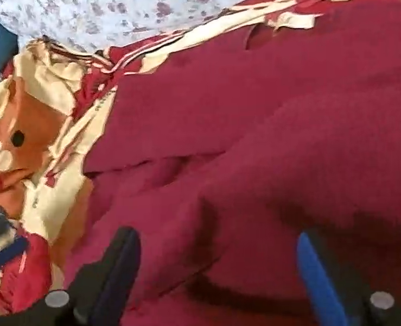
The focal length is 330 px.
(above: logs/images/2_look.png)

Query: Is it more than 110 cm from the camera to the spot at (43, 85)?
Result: No
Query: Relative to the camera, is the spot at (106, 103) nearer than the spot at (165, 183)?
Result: No
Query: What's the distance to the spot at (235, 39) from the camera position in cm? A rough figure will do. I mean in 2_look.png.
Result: Roughly 34 cm
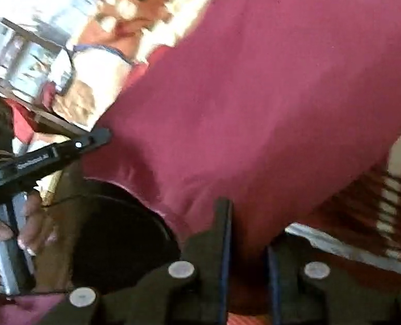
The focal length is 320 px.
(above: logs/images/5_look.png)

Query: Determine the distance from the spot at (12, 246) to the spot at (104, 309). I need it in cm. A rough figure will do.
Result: Roughly 29 cm
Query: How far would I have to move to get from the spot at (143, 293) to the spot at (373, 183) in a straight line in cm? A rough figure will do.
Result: Roughly 16 cm
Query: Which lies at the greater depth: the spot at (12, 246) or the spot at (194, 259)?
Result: The spot at (12, 246)
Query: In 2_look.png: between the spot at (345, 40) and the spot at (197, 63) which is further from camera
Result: The spot at (197, 63)
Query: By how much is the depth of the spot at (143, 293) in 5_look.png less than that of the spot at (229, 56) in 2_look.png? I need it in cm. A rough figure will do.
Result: 25 cm
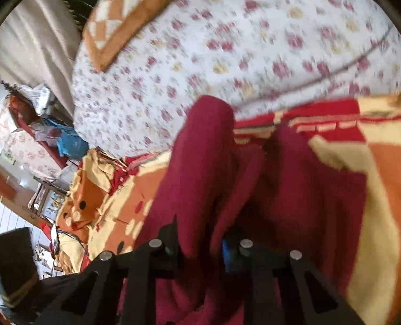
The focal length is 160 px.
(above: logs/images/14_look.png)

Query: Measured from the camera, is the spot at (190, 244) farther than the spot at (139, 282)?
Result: Yes
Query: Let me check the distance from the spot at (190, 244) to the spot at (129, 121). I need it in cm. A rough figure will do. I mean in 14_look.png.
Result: Roughly 45 cm
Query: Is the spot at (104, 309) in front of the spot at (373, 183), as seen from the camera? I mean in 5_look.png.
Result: Yes
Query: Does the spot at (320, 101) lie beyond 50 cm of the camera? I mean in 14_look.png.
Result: No
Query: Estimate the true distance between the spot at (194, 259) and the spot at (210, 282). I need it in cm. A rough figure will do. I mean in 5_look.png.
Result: Roughly 1 cm
